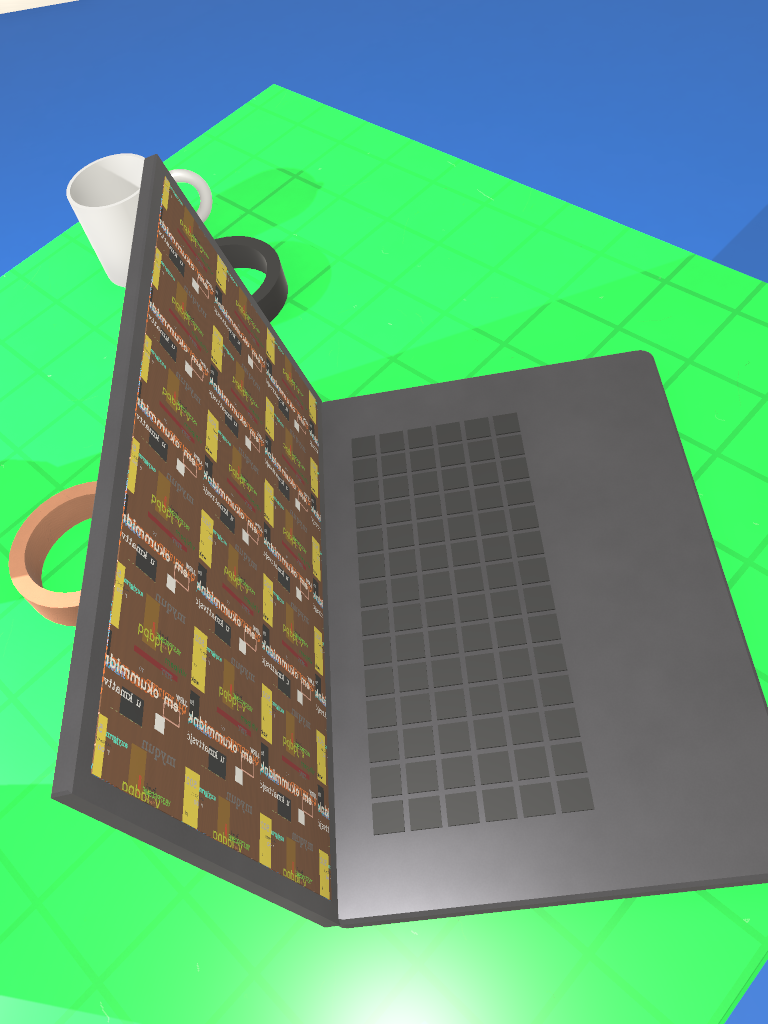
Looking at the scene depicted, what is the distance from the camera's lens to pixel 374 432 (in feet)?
2.08

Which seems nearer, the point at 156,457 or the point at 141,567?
the point at 141,567

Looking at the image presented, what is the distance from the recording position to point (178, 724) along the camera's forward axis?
1.199ft

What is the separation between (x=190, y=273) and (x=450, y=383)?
214 millimetres

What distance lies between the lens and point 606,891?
44.4 centimetres

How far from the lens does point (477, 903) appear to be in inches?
17.75

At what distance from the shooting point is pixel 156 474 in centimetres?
40.2

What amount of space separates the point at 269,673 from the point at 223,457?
0.11 m

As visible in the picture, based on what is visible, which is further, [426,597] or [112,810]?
[426,597]

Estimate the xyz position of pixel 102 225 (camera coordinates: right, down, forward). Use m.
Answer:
(-0.219, -0.223, 0.733)

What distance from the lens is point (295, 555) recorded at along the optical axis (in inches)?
20.90

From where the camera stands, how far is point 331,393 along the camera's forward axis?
26.65 inches

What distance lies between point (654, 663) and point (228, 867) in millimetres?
252

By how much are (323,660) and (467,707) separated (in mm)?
84

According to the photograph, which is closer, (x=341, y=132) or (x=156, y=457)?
(x=156, y=457)

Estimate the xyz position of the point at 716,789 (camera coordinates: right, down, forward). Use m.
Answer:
(0.163, 0.136, 0.463)

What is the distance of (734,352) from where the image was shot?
0.64 metres

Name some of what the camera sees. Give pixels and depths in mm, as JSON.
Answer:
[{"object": "laptop", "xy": [400, 624], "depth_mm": 544}]
